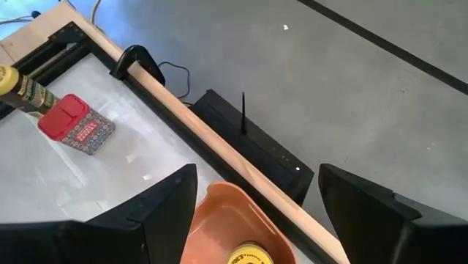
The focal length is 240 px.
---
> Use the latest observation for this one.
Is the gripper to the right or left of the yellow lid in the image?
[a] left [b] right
[b]
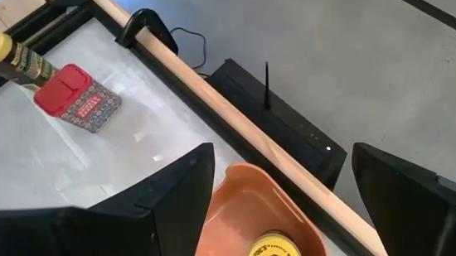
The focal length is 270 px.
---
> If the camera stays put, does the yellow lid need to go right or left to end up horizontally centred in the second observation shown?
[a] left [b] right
[b]
